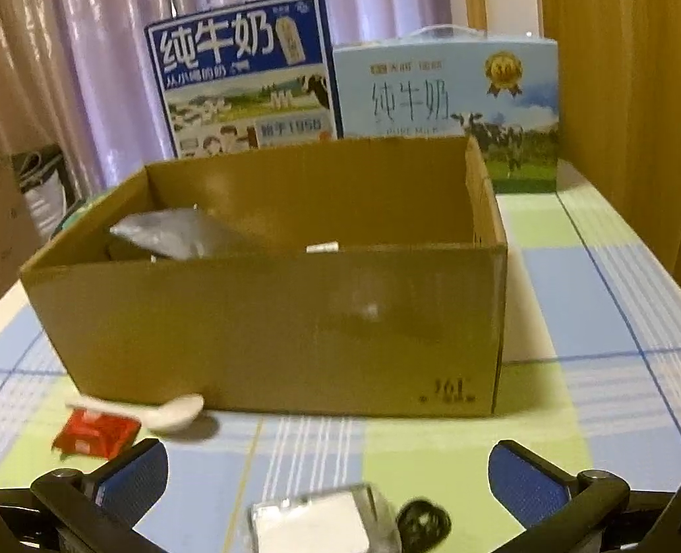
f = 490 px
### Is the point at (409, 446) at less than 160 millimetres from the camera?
no

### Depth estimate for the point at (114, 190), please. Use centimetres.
Around 43.1 centimetres.

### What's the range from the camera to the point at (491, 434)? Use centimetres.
Close to 30.1 centimetres.

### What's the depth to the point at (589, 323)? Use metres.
0.382 metres, roughly.

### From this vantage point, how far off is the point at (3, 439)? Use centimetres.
Depth: 33.8 centimetres.

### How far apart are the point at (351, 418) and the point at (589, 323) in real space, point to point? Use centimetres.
Close to 21.8 centimetres.

